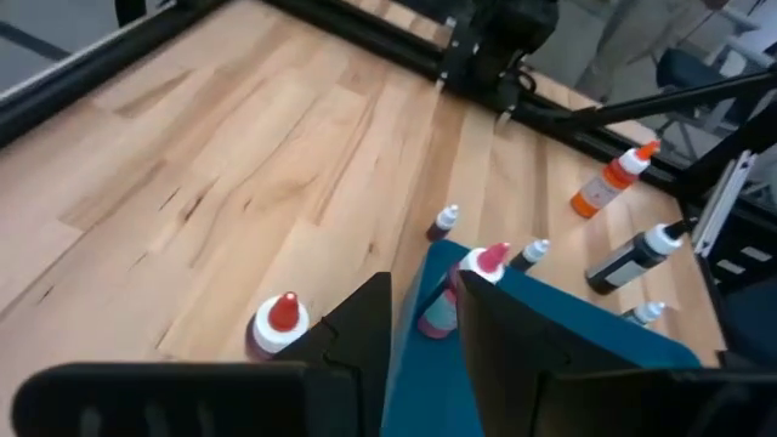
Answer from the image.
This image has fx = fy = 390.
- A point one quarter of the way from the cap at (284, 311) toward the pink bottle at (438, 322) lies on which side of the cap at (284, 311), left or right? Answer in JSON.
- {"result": "right"}
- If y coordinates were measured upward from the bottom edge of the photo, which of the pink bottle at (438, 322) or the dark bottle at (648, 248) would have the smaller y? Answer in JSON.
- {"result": "the pink bottle"}
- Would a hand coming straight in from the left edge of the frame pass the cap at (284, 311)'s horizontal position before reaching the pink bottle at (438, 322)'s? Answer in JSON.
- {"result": "yes"}
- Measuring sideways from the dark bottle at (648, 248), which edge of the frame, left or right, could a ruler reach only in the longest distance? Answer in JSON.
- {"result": "left"}
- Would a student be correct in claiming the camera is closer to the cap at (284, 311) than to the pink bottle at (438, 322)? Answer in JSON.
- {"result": "yes"}
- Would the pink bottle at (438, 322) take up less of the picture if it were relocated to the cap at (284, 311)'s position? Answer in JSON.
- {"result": "no"}
